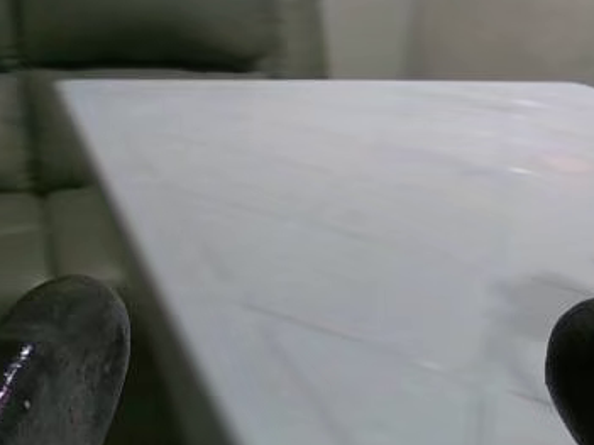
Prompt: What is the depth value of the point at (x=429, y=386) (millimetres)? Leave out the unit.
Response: 252

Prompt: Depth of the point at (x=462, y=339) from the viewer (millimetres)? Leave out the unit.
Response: 287

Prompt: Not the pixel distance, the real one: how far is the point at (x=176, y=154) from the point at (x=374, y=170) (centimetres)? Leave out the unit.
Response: 14.7

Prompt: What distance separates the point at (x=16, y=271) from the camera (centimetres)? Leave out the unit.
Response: 90.1

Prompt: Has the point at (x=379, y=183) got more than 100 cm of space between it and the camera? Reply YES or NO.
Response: NO

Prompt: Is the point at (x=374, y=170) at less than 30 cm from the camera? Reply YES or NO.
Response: NO

